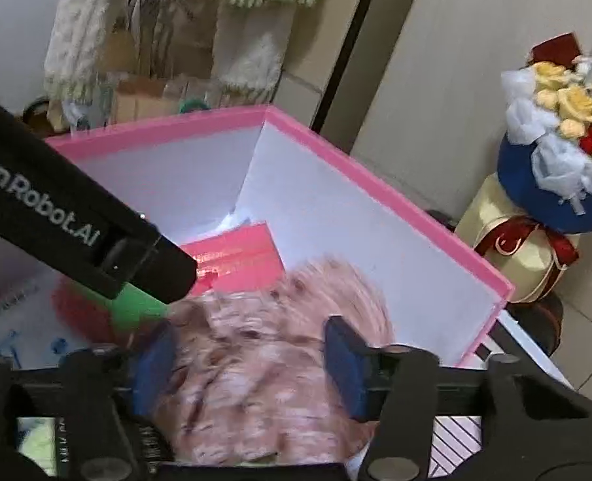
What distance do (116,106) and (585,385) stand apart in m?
1.193

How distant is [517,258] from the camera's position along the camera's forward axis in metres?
0.673

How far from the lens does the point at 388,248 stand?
0.979ft

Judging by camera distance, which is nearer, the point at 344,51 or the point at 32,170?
the point at 32,170

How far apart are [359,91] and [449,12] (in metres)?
0.302

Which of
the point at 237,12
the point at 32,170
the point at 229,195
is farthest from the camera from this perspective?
the point at 237,12

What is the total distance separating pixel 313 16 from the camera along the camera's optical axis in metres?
1.105

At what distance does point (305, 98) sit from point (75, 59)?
0.568 meters

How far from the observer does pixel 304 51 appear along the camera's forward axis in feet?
3.779

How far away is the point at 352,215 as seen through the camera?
12.21 inches

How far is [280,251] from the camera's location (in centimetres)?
36.1

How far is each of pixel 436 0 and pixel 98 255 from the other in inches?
35.72

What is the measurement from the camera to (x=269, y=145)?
1.117 ft

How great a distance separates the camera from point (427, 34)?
33.61 inches

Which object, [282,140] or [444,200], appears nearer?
[282,140]

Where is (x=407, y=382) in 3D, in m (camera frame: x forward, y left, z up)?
(0.085, -0.021, -0.026)

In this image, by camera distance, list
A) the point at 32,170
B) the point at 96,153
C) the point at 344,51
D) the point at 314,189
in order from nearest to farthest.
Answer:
the point at 32,170, the point at 96,153, the point at 314,189, the point at 344,51

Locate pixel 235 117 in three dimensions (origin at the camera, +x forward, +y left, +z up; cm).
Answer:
(31.0, 3.9, 8.0)

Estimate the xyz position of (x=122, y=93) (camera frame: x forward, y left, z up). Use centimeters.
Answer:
(111.0, 42.2, 36.1)

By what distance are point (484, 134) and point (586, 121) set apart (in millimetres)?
326

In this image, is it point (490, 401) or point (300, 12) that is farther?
point (300, 12)

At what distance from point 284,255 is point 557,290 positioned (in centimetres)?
71.8

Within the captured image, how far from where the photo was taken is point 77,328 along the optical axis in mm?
195
